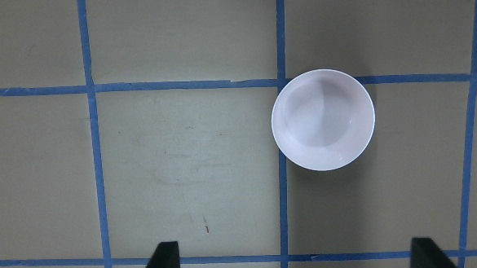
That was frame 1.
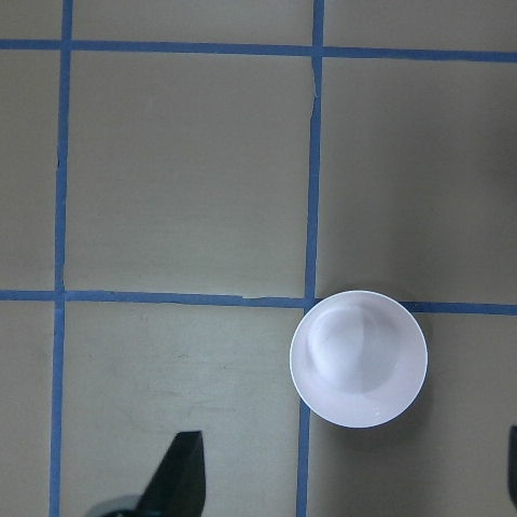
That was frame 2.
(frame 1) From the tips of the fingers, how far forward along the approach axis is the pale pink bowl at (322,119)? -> 0.321 metres
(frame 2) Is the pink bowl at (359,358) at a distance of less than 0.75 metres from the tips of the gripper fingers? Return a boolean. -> True
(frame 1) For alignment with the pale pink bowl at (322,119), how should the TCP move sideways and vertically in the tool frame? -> Right: 0.063 metres; up: 0.015 metres
